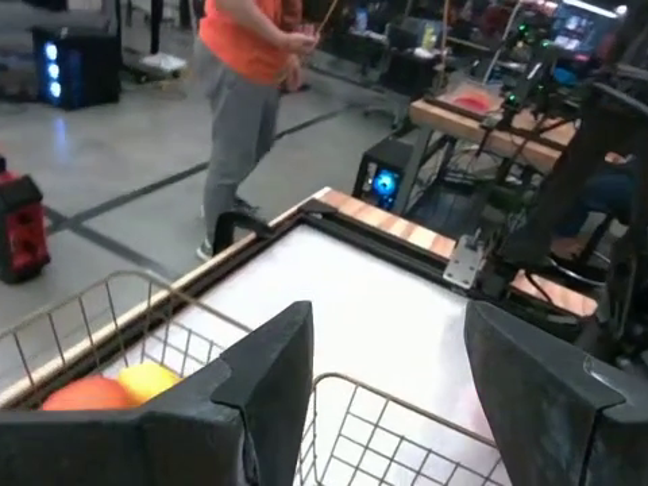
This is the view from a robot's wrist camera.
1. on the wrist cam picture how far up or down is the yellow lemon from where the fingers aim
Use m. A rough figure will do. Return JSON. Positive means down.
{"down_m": 0.21}
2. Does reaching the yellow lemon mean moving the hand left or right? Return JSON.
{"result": "left"}
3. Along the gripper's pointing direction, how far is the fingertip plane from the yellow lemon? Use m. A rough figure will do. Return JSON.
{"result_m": 0.26}
